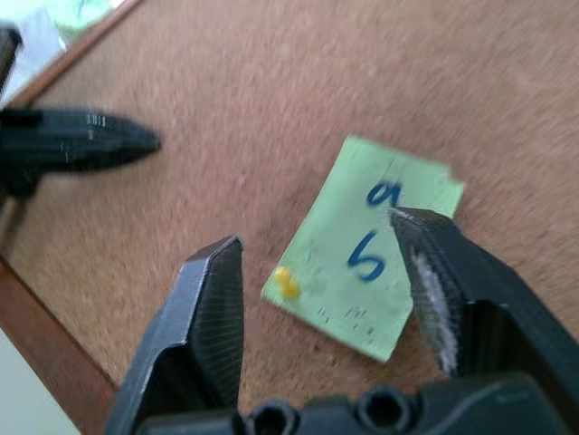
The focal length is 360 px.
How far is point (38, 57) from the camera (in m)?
0.28
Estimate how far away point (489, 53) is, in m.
0.17
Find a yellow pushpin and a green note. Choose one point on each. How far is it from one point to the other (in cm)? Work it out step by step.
Yellow pushpin: at (288, 285), depth ≈ 13.8 cm
Green note: at (342, 257), depth ≈ 14.0 cm
Difference across the image ≈ 2.4 cm
Depth difference = 14.0 − 13.8 = 0.2 cm
Total distance = √(difference across the image² + depth difference²) = √(2.4² + 0.2²) = 2.4 cm
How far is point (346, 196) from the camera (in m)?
0.15
